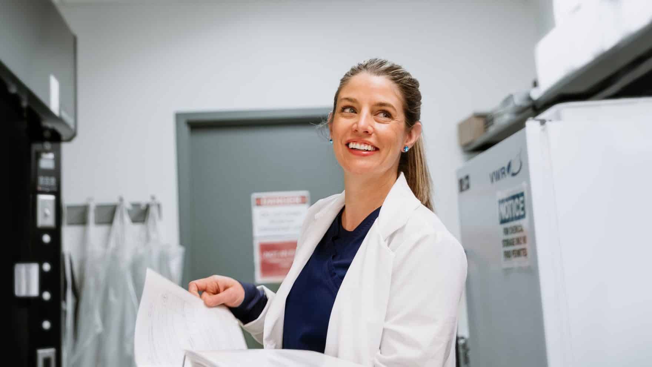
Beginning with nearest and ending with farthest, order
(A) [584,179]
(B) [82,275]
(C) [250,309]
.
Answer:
(C) [250,309]
(A) [584,179]
(B) [82,275]

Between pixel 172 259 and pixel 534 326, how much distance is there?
5.96ft

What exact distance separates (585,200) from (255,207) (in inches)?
73.2

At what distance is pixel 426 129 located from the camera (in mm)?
3000

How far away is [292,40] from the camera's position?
306cm

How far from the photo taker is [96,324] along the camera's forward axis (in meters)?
2.61

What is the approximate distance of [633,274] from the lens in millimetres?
1420

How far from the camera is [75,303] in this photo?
8.91 ft

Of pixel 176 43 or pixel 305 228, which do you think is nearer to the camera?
pixel 305 228

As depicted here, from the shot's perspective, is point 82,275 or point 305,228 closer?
point 305,228

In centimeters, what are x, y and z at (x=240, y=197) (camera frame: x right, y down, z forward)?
(-45, 8, 299)

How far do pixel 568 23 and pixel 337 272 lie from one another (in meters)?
1.48

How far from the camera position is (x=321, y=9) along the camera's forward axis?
121 inches

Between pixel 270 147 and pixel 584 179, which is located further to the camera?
pixel 270 147

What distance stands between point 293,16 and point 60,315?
1.95 metres

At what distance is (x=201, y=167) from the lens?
3012 millimetres

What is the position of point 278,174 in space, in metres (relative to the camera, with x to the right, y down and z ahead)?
(-0.25, -0.05, 3.03)

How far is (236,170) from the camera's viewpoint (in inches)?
119

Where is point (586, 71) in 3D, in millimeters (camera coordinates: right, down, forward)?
(874, -375, 1896)

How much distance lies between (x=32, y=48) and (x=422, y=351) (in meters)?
1.53

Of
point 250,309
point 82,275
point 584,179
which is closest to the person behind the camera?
point 250,309

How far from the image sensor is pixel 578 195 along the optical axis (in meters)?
1.45

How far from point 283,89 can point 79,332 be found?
1561mm
